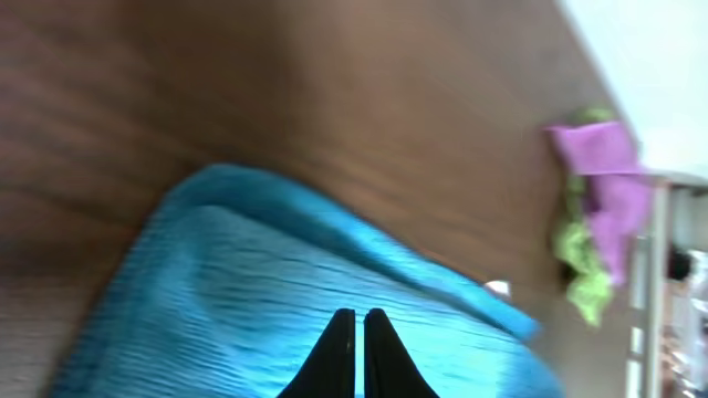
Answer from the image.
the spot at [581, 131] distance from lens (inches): 15
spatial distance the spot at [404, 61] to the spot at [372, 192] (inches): 3
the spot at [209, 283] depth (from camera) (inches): 6
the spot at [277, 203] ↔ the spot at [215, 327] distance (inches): 2
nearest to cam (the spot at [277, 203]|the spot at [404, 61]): spot at [277, 203]
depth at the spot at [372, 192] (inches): 8
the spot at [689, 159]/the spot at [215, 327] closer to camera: spot at [215, 327]
